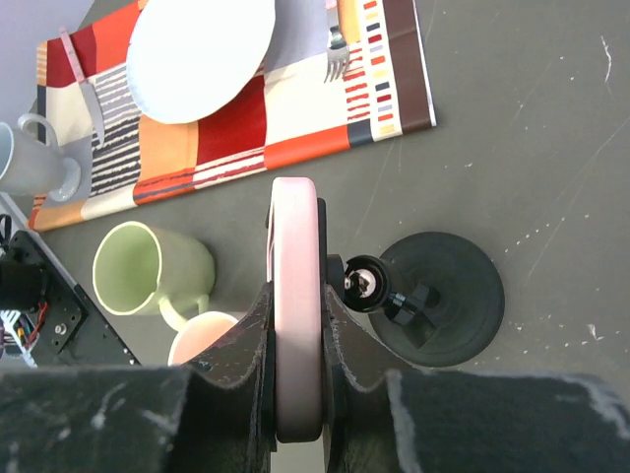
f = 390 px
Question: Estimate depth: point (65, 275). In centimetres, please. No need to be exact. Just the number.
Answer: 51

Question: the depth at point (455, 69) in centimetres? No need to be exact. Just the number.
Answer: 36

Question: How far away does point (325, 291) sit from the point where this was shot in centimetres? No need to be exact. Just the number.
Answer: 13

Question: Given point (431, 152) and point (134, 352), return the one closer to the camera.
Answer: point (431, 152)

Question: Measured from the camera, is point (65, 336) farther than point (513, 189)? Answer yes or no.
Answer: yes

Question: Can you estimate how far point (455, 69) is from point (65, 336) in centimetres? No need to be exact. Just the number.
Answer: 54

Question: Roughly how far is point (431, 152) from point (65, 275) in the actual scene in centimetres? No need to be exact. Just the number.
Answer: 49

